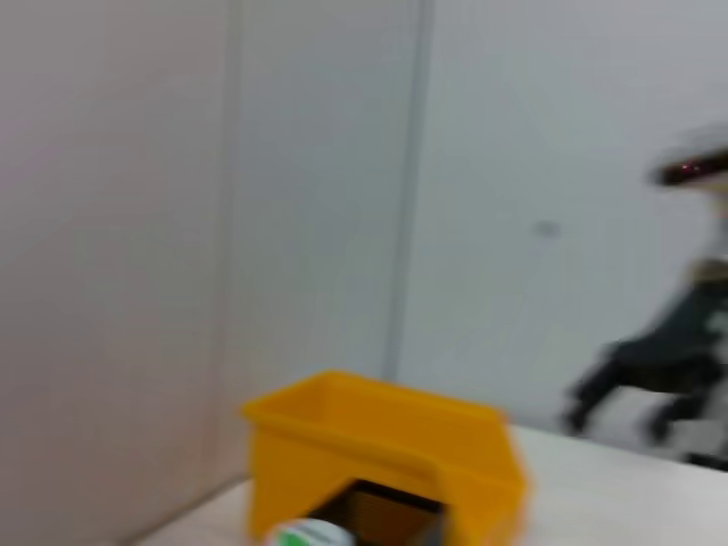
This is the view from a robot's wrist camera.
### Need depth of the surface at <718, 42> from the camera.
808mm

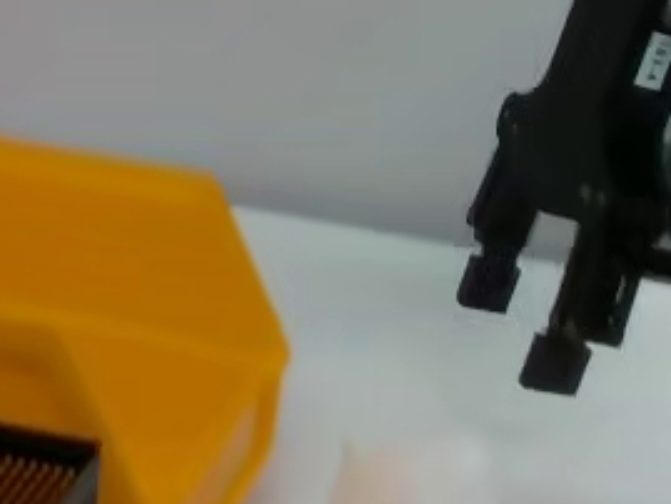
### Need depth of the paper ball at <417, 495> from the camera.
537mm

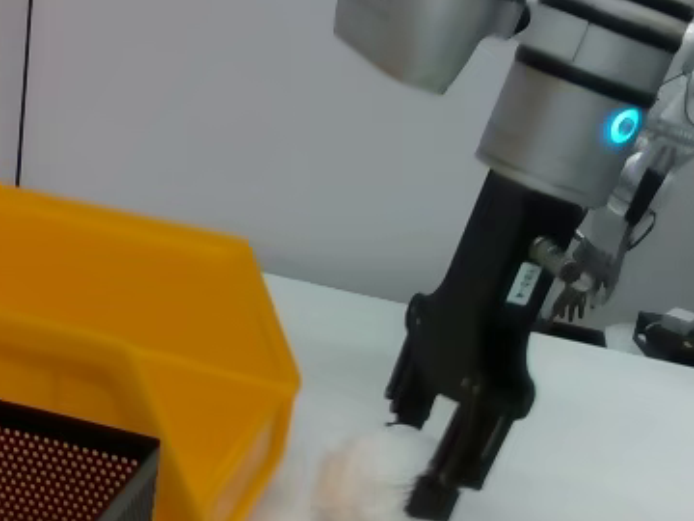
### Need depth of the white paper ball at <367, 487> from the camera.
513mm

